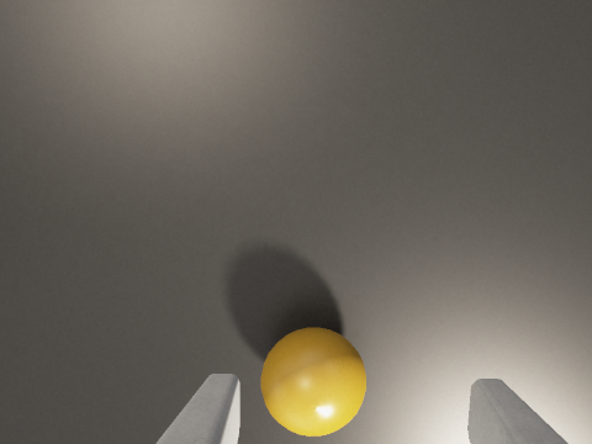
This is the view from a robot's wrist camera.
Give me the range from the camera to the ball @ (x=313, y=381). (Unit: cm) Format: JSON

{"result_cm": 21.8}

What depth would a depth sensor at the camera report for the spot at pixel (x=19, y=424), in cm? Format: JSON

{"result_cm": 26.7}

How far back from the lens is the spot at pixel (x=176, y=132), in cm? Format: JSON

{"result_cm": 23.9}

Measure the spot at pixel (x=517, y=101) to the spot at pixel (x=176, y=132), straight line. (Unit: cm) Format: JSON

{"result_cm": 12.9}

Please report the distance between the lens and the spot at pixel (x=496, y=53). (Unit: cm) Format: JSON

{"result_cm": 22.9}

